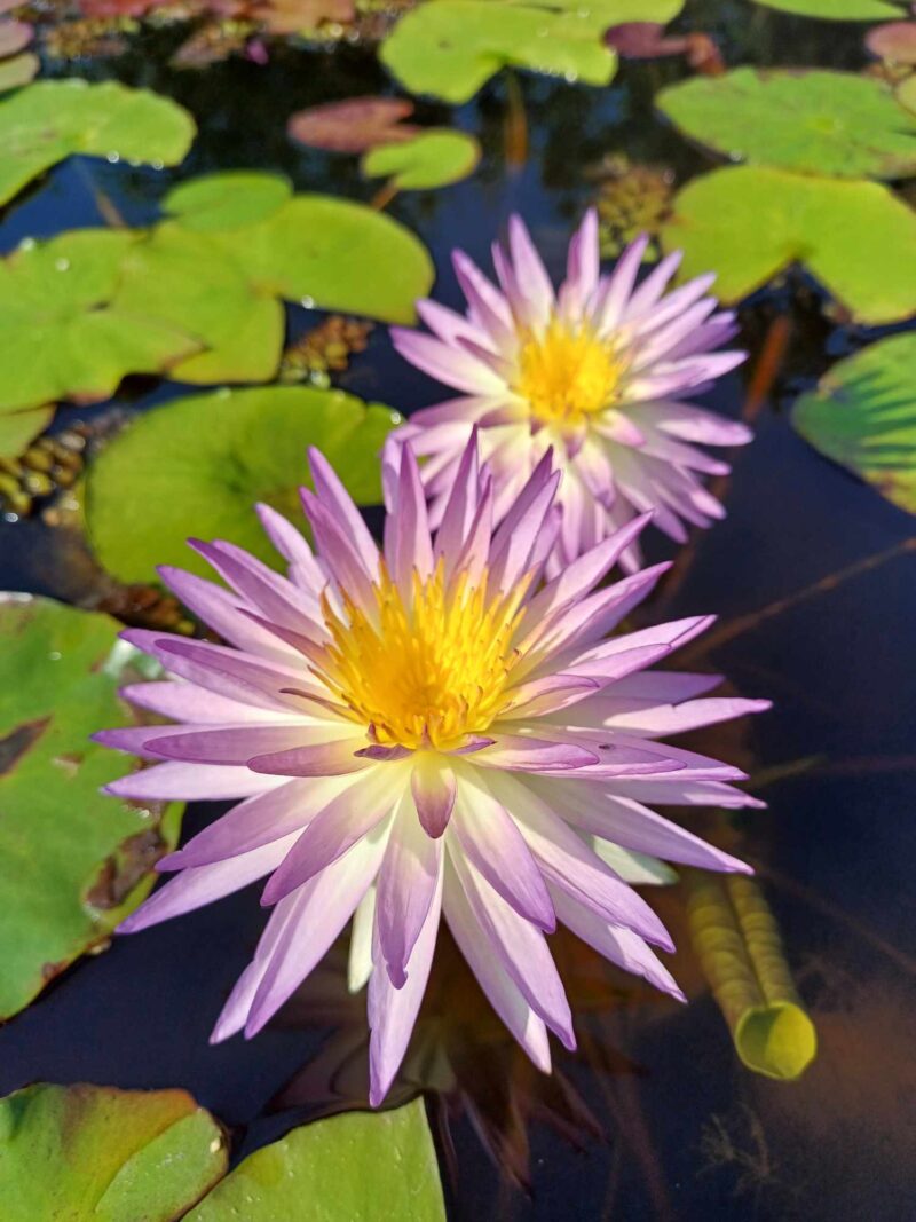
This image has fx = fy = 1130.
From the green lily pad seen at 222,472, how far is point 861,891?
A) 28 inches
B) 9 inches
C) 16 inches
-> B
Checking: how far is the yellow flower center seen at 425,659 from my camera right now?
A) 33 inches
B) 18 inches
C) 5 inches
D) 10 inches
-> D
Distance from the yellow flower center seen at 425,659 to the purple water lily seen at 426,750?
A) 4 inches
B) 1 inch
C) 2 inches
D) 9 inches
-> B
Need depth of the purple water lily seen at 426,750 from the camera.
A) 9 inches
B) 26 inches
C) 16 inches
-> A
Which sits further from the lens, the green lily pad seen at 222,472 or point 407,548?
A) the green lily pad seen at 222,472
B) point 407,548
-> A
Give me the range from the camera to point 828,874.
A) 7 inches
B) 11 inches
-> B
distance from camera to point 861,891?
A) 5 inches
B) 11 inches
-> B
